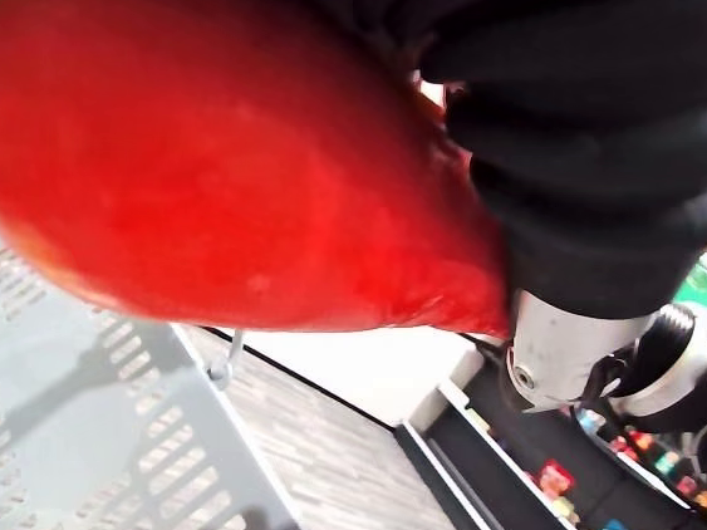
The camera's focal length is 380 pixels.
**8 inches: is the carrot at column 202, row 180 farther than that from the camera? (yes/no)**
No

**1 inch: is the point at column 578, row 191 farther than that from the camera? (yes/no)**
Yes

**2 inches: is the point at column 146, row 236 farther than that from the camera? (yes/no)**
Yes

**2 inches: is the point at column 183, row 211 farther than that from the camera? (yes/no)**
Yes

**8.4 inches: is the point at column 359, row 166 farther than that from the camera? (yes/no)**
No

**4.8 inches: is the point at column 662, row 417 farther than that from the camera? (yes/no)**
Yes

